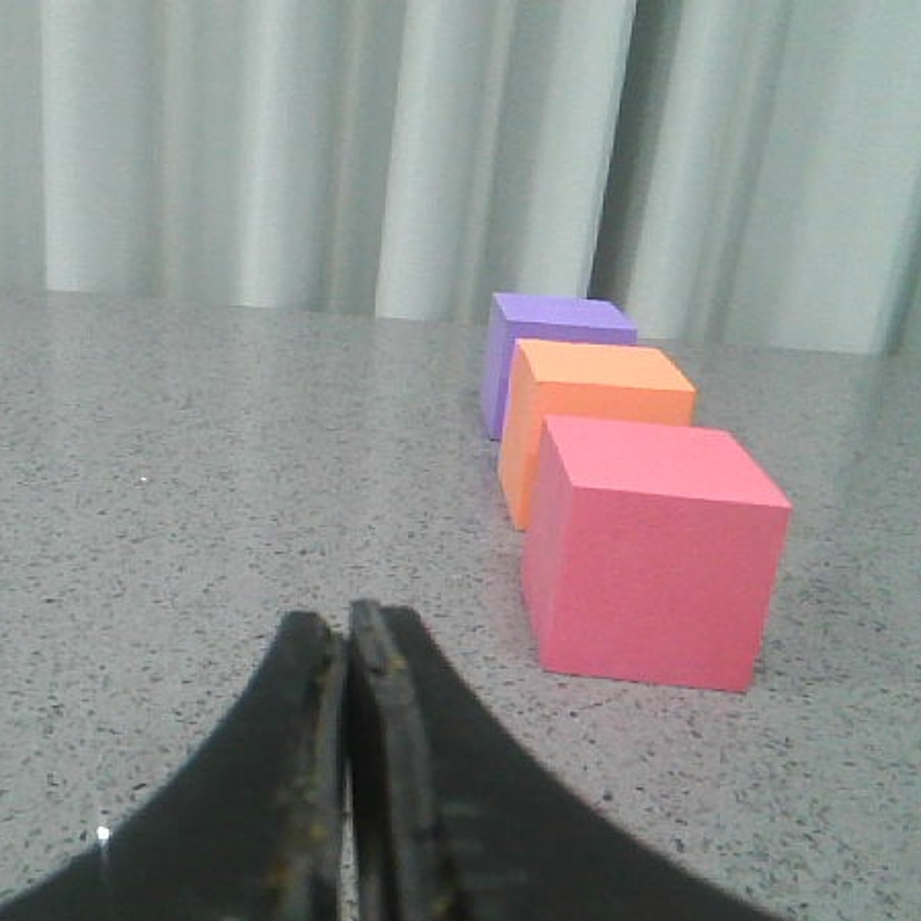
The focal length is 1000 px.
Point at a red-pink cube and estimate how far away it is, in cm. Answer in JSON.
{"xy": [655, 542], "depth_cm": 28.1}
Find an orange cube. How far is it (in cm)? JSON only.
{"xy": [558, 378], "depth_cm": 37.3}
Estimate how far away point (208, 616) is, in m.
0.31
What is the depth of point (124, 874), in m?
0.07
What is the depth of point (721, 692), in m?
0.30
